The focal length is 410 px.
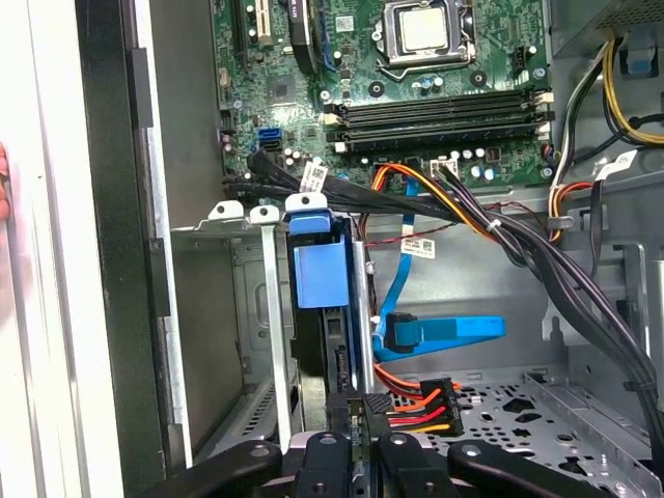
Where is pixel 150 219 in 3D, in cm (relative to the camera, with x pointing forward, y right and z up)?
(16.5, -7.2, 1.4)

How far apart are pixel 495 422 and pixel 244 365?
0.187 metres

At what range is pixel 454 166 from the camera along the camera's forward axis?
283 mm

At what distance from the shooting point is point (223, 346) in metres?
0.286

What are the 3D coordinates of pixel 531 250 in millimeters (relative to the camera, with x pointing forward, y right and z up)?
(242, 119, 3)

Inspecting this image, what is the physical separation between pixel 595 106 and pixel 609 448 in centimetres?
23.8

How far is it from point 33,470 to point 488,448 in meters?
0.411

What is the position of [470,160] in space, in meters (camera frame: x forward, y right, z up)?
(0.303, 0.104, 0.070)

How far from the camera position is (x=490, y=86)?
0.302m

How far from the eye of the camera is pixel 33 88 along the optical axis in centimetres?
34.7

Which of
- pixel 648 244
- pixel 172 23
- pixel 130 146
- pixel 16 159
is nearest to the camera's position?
pixel 130 146

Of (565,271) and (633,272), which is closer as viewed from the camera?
(565,271)

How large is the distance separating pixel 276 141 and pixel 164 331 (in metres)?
0.184

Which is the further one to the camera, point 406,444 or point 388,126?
point 388,126

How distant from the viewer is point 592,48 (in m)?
0.295

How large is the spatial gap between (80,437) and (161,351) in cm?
26.5

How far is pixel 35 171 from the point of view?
34.8 centimetres

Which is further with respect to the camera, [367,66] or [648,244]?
[367,66]

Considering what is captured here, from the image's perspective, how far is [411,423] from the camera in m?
0.172

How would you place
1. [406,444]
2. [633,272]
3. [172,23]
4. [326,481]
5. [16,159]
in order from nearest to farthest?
[326,481]
[406,444]
[172,23]
[633,272]
[16,159]

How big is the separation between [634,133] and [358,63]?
193 millimetres

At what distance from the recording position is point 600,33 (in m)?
0.273

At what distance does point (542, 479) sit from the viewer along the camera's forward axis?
0.089 m
